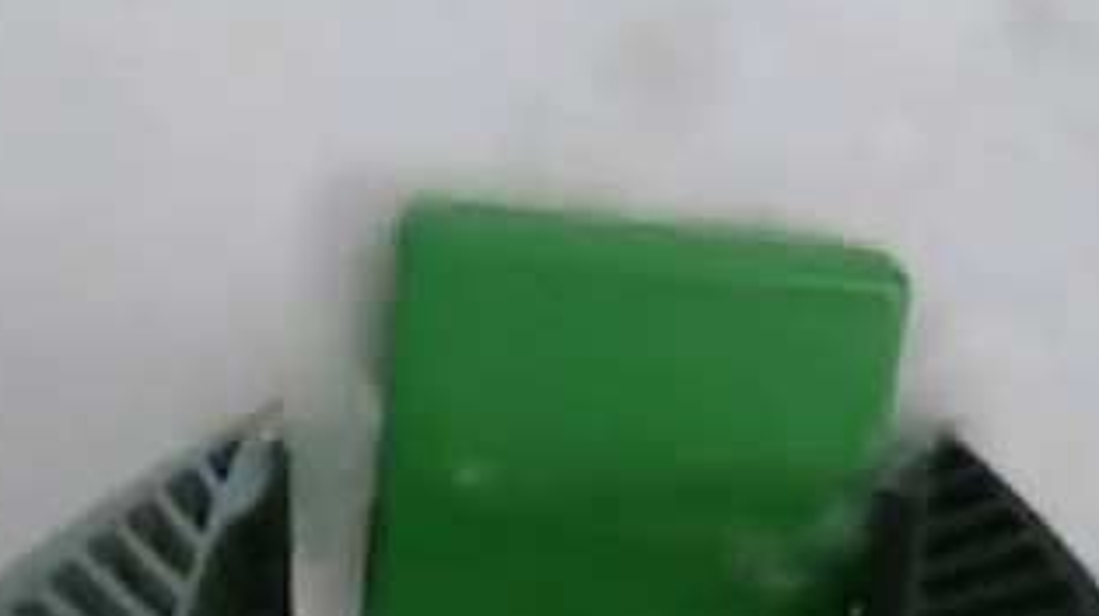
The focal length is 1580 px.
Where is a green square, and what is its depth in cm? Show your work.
Location: (631, 432)
Edges: (381, 437), (865, 490)
Span in pixels = √((865 − 381)² + (490 − 437)²) = 487 px
Actual span ≈ 3.3 cm
Depth = focal length × actual span ÷ span in pixels = 1580 × 3.3 ÷ 487 = 10.7 cm
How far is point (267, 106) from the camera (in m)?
0.111
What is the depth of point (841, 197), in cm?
11.0
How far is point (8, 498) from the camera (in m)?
0.119
